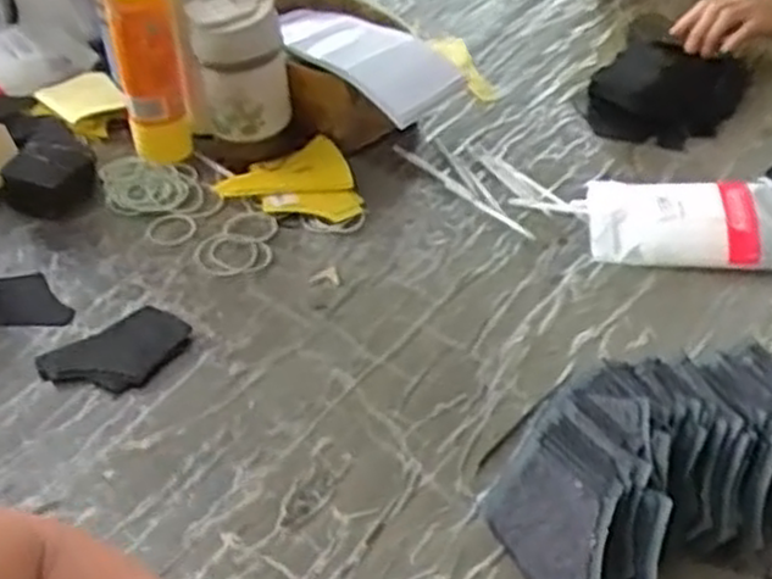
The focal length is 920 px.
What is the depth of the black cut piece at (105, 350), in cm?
70.2
